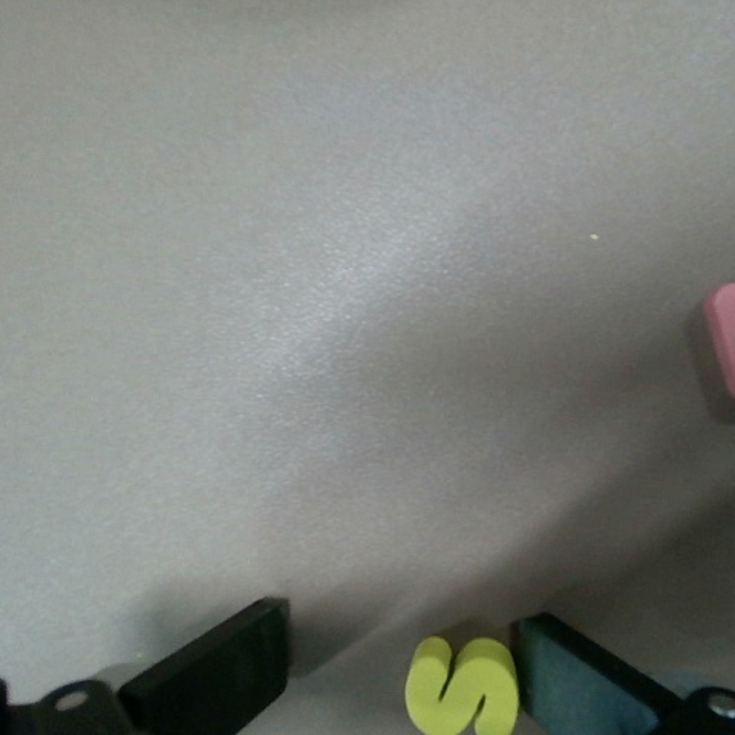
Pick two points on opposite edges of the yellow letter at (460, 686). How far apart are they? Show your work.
Real size ≈ 2.4 cm
Edge pixels: (406, 686), (516, 686)
Apparent size = 516 - 406 = 110 px
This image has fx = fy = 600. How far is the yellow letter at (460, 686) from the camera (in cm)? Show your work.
Depth = focal length * real size / apparent size = 600 * 2.4 / 110 = 13.1 cm
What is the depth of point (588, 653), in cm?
11.5
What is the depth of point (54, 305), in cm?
13.9
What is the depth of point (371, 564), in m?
0.136
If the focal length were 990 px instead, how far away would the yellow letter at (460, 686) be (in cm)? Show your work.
Depth = focal length * real size / apparent size = 990 * 2.4 / 110 = 21.6 cm
